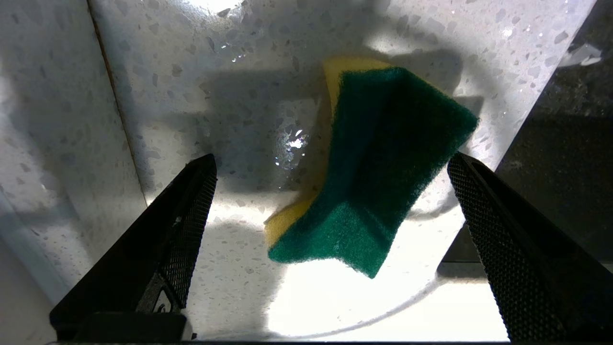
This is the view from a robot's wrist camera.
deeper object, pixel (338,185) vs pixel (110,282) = pixel (338,185)
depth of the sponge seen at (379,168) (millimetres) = 116
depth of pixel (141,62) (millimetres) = 107
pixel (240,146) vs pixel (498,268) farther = pixel (240,146)
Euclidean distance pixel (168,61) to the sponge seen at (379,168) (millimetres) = 85
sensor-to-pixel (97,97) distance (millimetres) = 104
